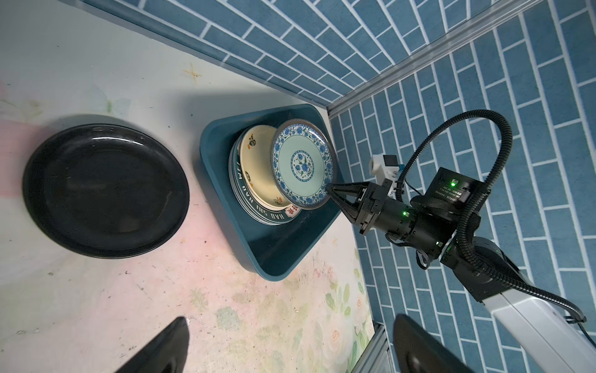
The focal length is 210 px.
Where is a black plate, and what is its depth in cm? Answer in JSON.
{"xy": [106, 185], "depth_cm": 24.6}
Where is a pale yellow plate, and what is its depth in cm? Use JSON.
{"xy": [255, 145], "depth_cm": 38.2}
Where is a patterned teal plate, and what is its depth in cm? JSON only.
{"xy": [303, 154], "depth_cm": 39.4}
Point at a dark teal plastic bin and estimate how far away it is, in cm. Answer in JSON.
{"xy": [270, 249], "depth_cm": 40.8}
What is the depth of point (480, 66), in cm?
50.2
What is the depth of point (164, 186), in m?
0.29
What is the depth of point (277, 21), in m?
0.38
